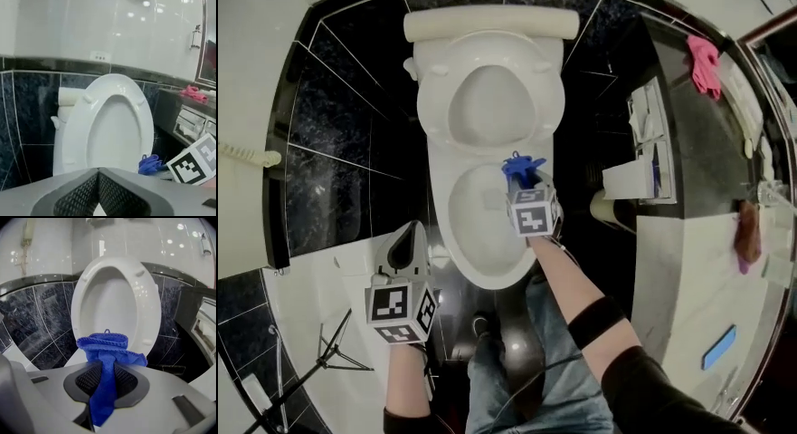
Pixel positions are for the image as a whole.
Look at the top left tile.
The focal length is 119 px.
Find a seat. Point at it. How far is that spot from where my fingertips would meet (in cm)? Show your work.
Where the fingertips would meet: pixel (106, 162), depth ≈ 11.0 cm
Seat: pixel (108, 117), depth ≈ 42.3 cm
Ahead = object depth - fingertip depth = 42.3 - 11.0 = 31.3 cm
Right of the fingertips ≈ 2.8 cm
Down from the fingertips ≈ -2.1 cm
Straight-line distance = √(ahead² + right² + down²) = √(31.3² + 2.8² + (-2.1)²) = 31.5 cm
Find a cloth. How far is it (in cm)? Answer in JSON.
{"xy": [151, 162], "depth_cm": 29.8}
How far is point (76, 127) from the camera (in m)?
0.359
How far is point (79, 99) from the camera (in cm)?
36.7
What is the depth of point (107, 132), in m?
0.431
